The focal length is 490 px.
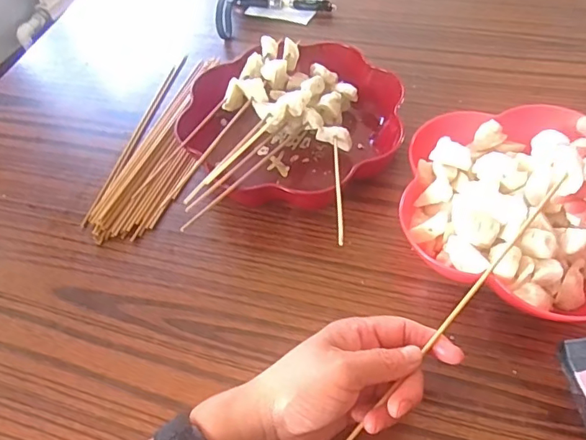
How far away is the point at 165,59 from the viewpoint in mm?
659

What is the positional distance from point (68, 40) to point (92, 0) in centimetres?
9.6

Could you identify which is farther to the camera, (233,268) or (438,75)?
(438,75)

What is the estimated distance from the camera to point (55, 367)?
1.223 ft

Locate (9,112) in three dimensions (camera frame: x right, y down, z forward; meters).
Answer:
(-0.318, -0.121, 0.554)

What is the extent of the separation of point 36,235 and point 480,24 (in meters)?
0.537

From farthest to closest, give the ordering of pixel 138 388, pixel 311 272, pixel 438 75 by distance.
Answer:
pixel 438 75, pixel 311 272, pixel 138 388

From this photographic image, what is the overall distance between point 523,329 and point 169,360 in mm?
263

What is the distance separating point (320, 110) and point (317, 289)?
17.9cm

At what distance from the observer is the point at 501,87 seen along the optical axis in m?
0.521

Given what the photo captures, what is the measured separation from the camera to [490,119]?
442 millimetres

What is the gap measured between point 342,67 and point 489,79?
6.42 inches

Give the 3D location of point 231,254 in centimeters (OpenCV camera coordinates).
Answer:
(-5.2, 2.9, 42.0)

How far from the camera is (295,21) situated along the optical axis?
0.624 meters

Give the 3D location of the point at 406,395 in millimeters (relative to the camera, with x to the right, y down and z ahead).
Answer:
(67, 103, 287)

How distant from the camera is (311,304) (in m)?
0.386

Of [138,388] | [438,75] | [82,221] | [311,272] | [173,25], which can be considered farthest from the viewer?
[173,25]

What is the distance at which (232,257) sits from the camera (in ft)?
1.373

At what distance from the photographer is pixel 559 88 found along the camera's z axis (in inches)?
20.11

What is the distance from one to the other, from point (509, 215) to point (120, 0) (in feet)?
1.930

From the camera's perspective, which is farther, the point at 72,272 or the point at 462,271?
the point at 72,272

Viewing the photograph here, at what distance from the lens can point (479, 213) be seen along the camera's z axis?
362 mm

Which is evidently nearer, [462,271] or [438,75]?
[462,271]
